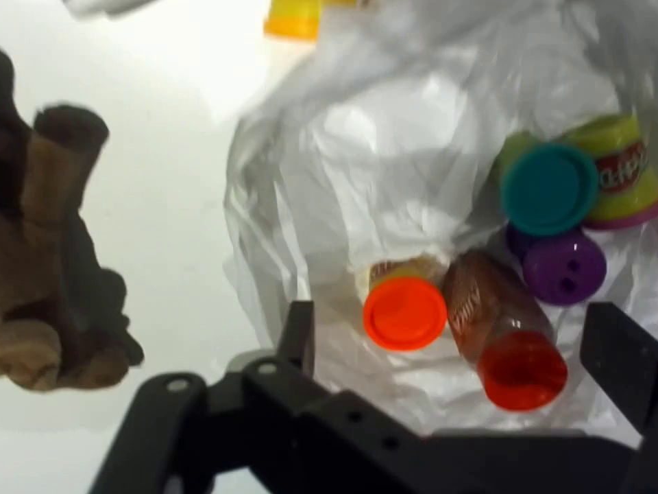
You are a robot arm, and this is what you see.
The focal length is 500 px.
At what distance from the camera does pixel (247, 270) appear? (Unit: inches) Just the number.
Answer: 9
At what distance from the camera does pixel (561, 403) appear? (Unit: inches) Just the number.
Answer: 12
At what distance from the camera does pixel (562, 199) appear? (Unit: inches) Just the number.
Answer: 10
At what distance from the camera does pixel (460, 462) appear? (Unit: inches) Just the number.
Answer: 3
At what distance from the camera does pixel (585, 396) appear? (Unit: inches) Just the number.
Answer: 12
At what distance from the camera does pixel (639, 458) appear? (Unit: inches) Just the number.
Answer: 3
